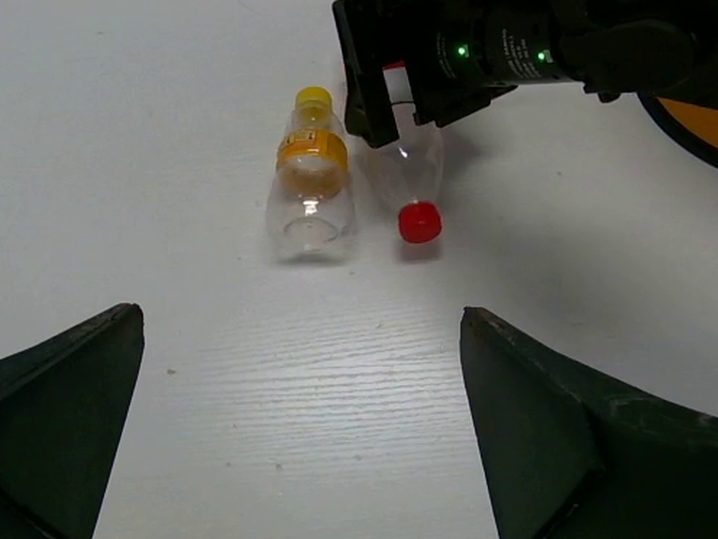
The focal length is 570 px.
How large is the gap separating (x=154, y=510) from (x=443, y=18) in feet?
1.21

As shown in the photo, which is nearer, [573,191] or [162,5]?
[573,191]

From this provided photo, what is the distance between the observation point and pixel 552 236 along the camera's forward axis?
18.22 inches

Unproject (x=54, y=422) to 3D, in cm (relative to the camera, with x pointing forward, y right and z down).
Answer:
(9.9, -5.5, 2.8)

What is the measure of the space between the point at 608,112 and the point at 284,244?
12.38 inches

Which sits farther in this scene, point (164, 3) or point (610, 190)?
point (164, 3)

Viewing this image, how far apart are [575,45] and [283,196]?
23.4cm

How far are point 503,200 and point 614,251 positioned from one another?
9.4 cm

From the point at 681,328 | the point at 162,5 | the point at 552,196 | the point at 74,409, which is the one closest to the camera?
the point at 74,409

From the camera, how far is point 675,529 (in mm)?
62

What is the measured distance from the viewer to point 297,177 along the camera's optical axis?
43.5 centimetres

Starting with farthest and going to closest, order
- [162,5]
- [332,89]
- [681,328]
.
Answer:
1. [162,5]
2. [332,89]
3. [681,328]

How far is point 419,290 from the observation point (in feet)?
1.45

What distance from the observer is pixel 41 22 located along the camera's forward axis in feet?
1.84

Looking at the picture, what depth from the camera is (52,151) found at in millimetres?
493

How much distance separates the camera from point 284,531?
37.0 centimetres

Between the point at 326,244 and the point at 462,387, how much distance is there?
146 mm

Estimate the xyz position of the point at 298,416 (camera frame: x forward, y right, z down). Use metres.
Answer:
(0.401, -0.043, 0.103)

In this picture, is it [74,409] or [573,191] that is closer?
[74,409]

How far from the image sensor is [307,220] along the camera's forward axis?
16.65 inches

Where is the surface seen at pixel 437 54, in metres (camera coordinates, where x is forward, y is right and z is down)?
(0.358, 0.049, -0.136)

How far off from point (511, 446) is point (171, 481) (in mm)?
332

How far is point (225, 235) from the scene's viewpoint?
1.508ft
